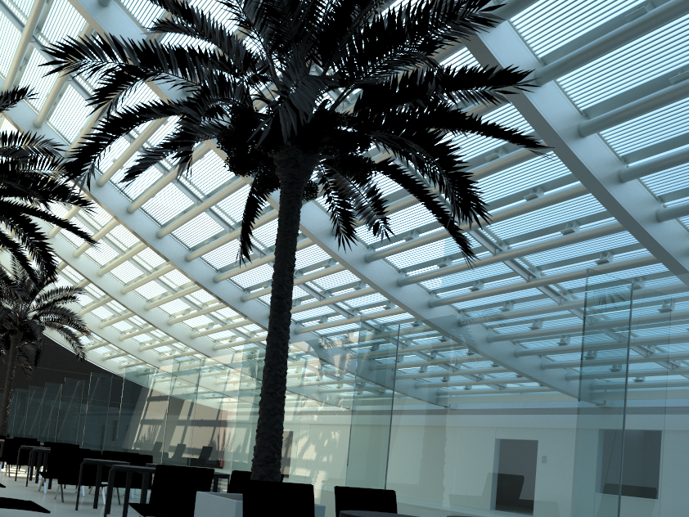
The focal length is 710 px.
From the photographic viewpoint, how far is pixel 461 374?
267 inches

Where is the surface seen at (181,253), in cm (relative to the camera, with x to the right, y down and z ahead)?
(-440, -13, 1953)

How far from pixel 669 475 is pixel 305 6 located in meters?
5.17

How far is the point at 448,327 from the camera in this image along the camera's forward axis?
23.3 ft

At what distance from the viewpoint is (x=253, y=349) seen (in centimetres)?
989

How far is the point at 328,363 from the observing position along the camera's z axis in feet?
29.0

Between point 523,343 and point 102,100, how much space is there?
5.30 meters

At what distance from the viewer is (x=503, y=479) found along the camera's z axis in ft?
19.7

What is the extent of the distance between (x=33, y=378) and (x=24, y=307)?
38.3 ft

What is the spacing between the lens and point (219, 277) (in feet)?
64.2

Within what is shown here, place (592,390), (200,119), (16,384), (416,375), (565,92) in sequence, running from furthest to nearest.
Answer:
(16,384), (565,92), (416,375), (200,119), (592,390)

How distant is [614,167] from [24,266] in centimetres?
981

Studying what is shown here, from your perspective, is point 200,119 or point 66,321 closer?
point 200,119

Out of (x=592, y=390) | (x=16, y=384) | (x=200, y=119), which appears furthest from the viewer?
(x=16, y=384)

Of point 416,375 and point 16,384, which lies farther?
point 16,384

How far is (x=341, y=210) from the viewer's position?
397 inches

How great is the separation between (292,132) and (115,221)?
44.9 feet

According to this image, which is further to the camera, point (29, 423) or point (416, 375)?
point (29, 423)

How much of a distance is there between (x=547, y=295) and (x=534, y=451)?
334 inches

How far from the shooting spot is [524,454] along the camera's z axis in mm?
5885

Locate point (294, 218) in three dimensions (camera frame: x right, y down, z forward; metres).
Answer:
(-0.54, -0.42, 7.92)

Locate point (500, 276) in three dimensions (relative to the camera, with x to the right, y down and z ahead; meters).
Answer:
(3.13, 0.39, 14.61)

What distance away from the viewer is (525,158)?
35.4ft
